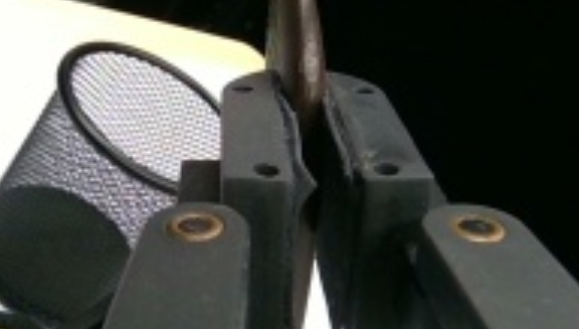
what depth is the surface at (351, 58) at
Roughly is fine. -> 1.4 m
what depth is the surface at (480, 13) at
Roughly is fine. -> 1.3 m
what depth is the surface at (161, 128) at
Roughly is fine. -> 0.3 m
